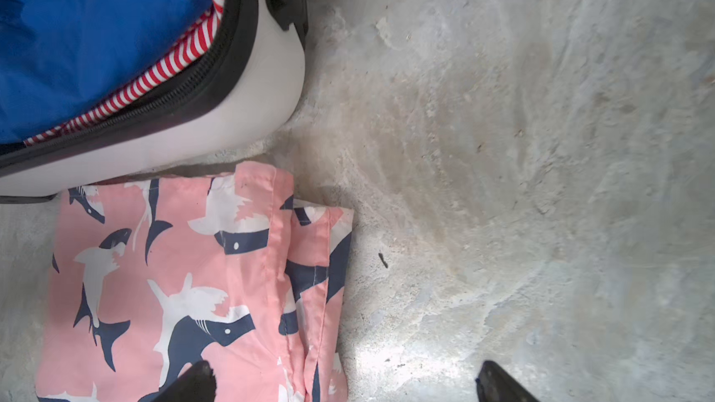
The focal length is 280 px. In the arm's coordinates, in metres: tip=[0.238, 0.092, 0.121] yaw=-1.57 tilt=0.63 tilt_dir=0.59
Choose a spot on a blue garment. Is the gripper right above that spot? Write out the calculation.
Blue garment: pixel (67, 19)
Spot straight below the gripper: (394, 299)
Error right in the image ~ -0.239 m
Error up in the image ~ 0.204 m
Image right, in the arm's axes = (cos(yaw), sin(yaw)) = (cos(-1.57), sin(-1.57)) = (0.001, -1.000)
Image up, in the arm's axes = (-sin(yaw), cos(yaw)) = (1.000, 0.001)
Move = error right * image right + error up * image up = -0.239 * (0.001, -1.000) + 0.204 * (1.000, 0.001) = (0.204, 0.239) m
New position = tip + move = (0.238, 0.092) + (0.204, 0.239) = (0.442, 0.331) m
Length of the move = sqrt(0.204**2 + 0.239**2) = 0.314 m
Lined up (within 0.02 m)? 0.314 >= 0.02, so no
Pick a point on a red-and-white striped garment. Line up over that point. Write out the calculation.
Red-and-white striped garment: pixel (191, 45)
Spot straight below the gripper: (394, 299)
Error right in the image ~ -0.134 m
Error up in the image ~ 0.172 m
Image right, in the arm's axes = (cos(yaw), sin(yaw)) = (cos(-1.57), sin(-1.57)) = (0.001, -1.000)
Image up, in the arm's axes = (-sin(yaw), cos(yaw)) = (1.000, 0.001)
Move = error right * image right + error up * image up = -0.134 * (0.001, -1.000) + 0.172 * (1.000, 0.001) = (0.172, 0.134) m
New position = tip + move = (0.238, 0.092) + (0.172, 0.134) = (0.410, 0.226) m
Length of the move = sqrt(0.172**2 + 0.134**2) = 0.218 m
Lined up to begin with (within 0.02 m)? 0.218 >= 0.02, so no
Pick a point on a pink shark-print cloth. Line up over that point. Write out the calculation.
Pink shark-print cloth: pixel (199, 268)
Spot straight below the gripper: (394, 299)
Error right in the image ~ -0.149 m
Error up in the image ~ 0.019 m
Image right, in the arm's axes = (cos(yaw), sin(yaw)) = (cos(-1.57), sin(-1.57)) = (0.001, -1.000)
Image up, in the arm's axes = (-sin(yaw), cos(yaw)) = (1.000, 0.001)
Move = error right * image right + error up * image up = -0.149 * (0.001, -1.000) + 0.019 * (1.000, 0.001) = (0.019, 0.149) m
New position = tip + move = (0.238, 0.092) + (0.019, 0.149) = (0.257, 0.241) m
Length of the move = sqrt(0.019**2 + 0.149**2) = 0.150 m
Lined up to begin with (within 0.02 m)? 0.150 >= 0.02, so no
